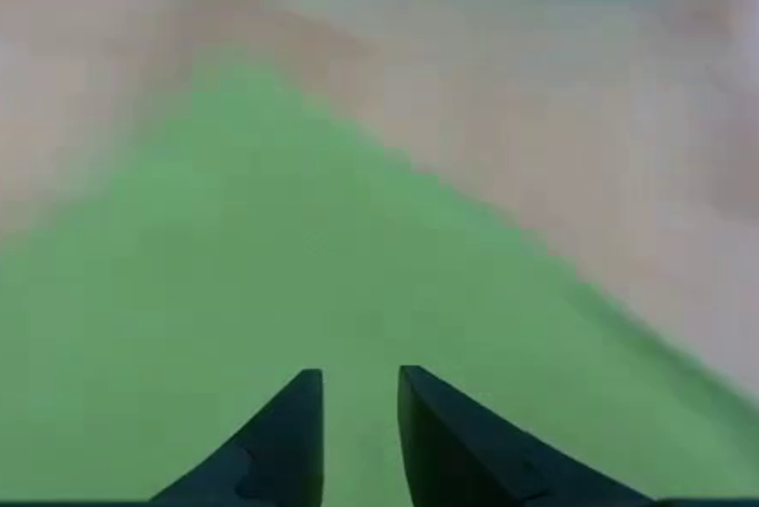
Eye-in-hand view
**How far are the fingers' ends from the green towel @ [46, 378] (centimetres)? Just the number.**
10.6

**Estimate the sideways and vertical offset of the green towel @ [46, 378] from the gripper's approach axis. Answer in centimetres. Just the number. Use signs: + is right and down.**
[-8.9, 2.5]

